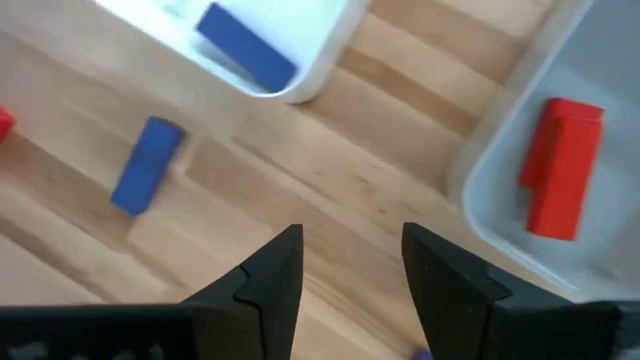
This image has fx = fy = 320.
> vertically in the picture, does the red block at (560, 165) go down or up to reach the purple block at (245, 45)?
Up
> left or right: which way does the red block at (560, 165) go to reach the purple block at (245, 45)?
Left
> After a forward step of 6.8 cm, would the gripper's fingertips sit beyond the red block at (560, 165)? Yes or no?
No
